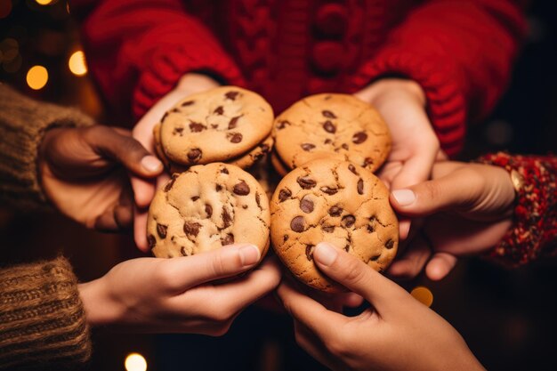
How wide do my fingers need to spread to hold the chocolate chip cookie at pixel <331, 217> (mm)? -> Roughly 82 mm.
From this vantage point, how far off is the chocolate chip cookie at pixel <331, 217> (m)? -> Roughly 0.392 m.
